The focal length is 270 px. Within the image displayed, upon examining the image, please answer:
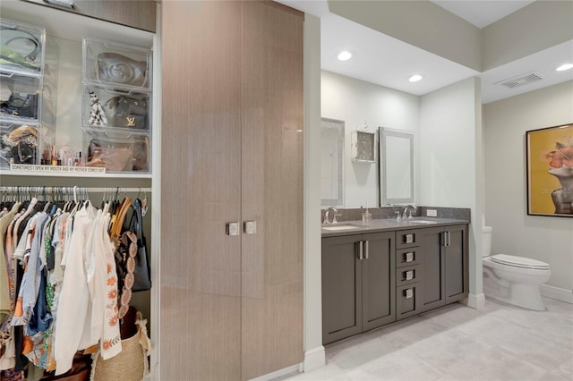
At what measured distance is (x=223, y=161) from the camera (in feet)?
5.21

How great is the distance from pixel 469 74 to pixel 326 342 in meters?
3.06

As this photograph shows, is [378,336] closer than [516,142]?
Yes

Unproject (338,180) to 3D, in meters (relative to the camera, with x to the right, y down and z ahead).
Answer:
(0.55, -0.11, 2.83)

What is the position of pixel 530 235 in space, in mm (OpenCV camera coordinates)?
(3027, 561, 3316)

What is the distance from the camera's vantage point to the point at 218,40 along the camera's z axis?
5.21 feet

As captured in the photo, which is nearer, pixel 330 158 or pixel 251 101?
pixel 251 101

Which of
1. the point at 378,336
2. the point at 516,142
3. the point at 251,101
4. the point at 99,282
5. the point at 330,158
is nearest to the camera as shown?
the point at 99,282

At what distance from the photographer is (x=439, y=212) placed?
3223 millimetres

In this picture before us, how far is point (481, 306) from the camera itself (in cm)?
286

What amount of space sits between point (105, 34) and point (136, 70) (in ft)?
0.75

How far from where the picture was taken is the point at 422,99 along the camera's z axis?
3473 millimetres

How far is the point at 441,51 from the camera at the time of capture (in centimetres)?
254

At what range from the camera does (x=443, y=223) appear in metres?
2.72

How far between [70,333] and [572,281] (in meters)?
4.56

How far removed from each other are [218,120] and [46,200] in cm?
108

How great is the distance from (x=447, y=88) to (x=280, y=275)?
9.83 ft

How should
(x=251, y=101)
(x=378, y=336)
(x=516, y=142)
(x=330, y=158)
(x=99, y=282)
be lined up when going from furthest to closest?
1. (x=516, y=142)
2. (x=330, y=158)
3. (x=378, y=336)
4. (x=251, y=101)
5. (x=99, y=282)

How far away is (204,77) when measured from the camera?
1552 millimetres

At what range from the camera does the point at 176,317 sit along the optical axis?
1471 millimetres

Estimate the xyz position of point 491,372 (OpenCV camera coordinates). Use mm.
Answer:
(1395, 1237, 1814)

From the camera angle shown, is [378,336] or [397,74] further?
[397,74]

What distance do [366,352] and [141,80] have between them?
2.52m
